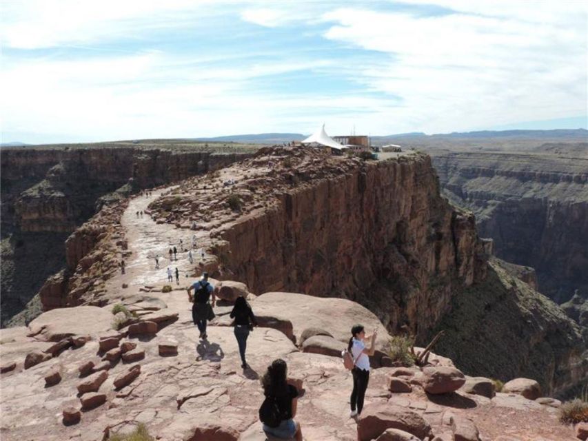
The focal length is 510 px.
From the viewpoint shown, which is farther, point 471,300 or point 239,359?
point 471,300

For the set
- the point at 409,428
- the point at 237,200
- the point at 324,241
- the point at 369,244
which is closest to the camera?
the point at 409,428

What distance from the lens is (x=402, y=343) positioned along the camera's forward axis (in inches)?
471

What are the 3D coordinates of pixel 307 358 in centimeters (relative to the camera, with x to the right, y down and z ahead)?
(30, 320, 1172)

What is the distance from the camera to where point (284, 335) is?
13.1 metres

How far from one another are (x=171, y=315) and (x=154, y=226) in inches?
658

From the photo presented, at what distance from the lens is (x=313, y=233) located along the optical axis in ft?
120

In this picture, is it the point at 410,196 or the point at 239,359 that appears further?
the point at 410,196

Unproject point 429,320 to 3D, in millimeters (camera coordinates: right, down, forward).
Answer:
(13330, 9895, 49906)

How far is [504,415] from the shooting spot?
929 cm

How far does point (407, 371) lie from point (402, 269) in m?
36.6

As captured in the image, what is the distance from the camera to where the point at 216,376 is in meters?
10.8

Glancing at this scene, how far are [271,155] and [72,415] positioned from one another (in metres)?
35.6

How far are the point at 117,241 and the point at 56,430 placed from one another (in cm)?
1790

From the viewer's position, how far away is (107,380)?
35.6 ft

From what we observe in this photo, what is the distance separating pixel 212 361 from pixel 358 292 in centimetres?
3160

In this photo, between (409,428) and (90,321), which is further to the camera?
(90,321)

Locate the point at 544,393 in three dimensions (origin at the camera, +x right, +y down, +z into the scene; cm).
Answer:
(2319, 1607, 4688)

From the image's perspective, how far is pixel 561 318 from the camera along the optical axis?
61.1 metres

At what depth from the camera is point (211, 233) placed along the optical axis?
83.8 ft

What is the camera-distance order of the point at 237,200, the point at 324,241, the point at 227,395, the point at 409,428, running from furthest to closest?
the point at 324,241 → the point at 237,200 → the point at 227,395 → the point at 409,428

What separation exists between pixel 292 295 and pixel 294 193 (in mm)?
17901

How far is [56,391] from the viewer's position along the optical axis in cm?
1081
